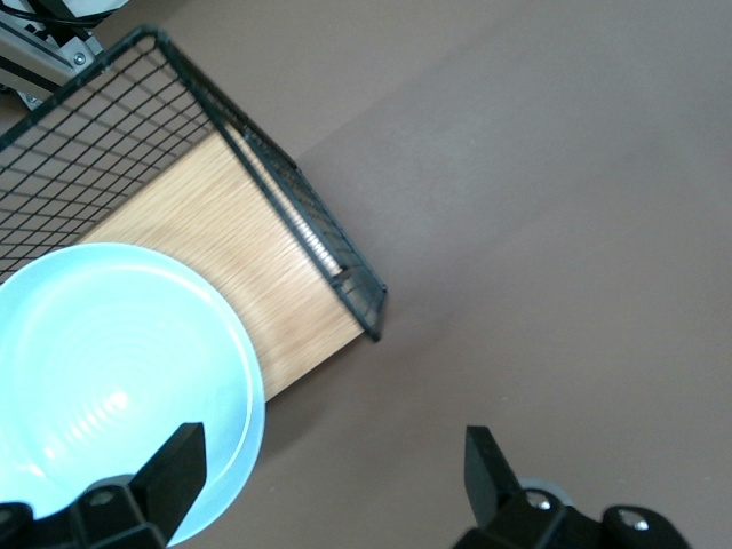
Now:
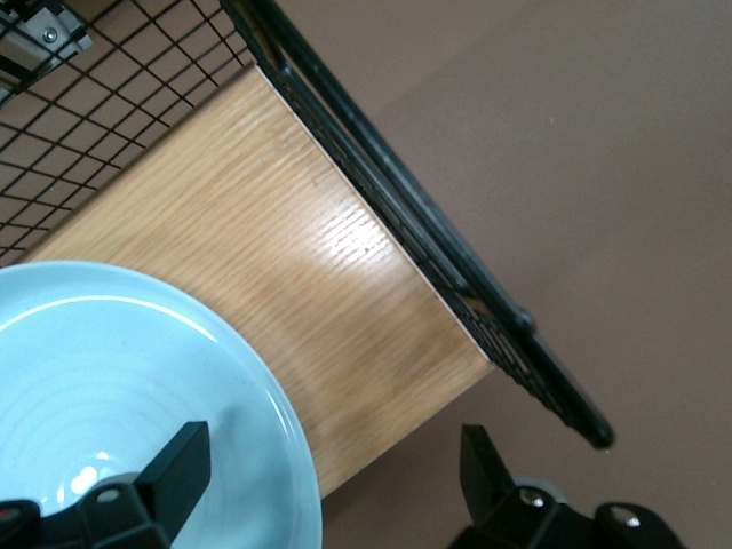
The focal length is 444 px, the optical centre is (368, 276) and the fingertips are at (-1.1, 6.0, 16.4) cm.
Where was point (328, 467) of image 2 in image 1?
[273, 379]
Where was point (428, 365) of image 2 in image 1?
[336, 317]
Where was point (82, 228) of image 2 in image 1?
[117, 221]
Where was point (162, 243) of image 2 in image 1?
[170, 232]
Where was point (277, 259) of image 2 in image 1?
[243, 245]
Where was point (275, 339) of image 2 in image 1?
[241, 296]
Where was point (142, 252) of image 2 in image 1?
[156, 237]
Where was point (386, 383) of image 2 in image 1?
[310, 327]
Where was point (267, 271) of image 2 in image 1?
[237, 253]
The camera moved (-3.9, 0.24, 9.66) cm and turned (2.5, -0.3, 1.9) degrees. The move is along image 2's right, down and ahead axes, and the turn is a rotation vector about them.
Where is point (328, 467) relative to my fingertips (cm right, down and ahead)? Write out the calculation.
In image 1: (273, 379)
Lens distortion: small
Without the rotation = (273, 379) rotated by (-2.5, 0.3, -1.9) degrees = (278, 403)
Parallax in y = 403 − 467 = -64 px
Pixels from centre = 403 − 276 = 127 px
Depth = (focal length × move down − pixels from centre × move ahead) / parallax = (444 × 0.24 − 127 × 9.66) / (-64) = (106.56 − 1226.82) / (-64) = -1120.26 / (-64) = 17.5 cm
Right of the camera = (x − centre x) × depth / focal length = (328 − 368) × 17.5 / 444 = -1.6 cm
Down from the camera = (y − centre y) × depth / focal length = (467 − 276) × 17.5 / 444 = 7.5 cm
From the fingertips = (right, down, depth) − fingertips = (-1.6, 7.5, 17.5) − (-1.1, 6.0, 16.4) = (-0.5, 1.5, 1.1) cm
Between the fingers? maybe
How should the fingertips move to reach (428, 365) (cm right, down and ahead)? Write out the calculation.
In image 1: (336, 317)
Lens distortion: small
Without the rotation = (336, 317) rotated by (-2.5, 0.3, -1.9) degrees = (340, 338)
Parallax in x = 340 − 428 = -88 px
Pixels from centre = 340 − 368 = -28 px
Depth = (focal length × move right − pixels from centre × move ahead) / parallax = (444 × (-3.9) − (-28) × 9.66) / (-88) = (-1731.6 − (-270.48)) / (-88) = -1461.12 / (-88) = 16.6 cm
Right of the camera = (x − centre x) × depth / focal length = (428 − 368) × 16.6 / 444 = 2.2 cm
Down from the camera = (y − centre y) × depth / focal length = (365 − 276) × 16.6 / 444 = 3.3 cm
From the fingertips = (right, down, depth) − fingertips = (2.2, 3.3, 16.6) − (-1.1, 6.0, 16.4) = (3.3, -2.7, 0.2) cm
Between the fingers? no
